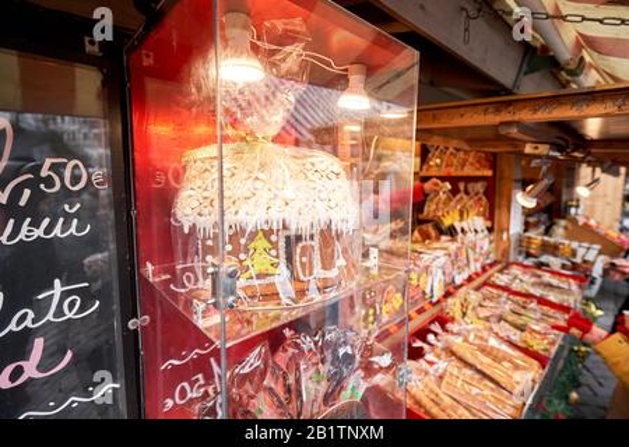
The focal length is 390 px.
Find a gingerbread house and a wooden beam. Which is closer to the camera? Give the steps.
Gingerbread house: pixel (273, 220), depth: about 57.0 cm
Wooden beam: pixel (503, 204), depth: about 225.9 cm
Comparison: 57.0 < 225.9
Closer: gingerbread house
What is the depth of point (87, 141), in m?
0.684
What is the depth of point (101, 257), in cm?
71.4
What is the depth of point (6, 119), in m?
0.607
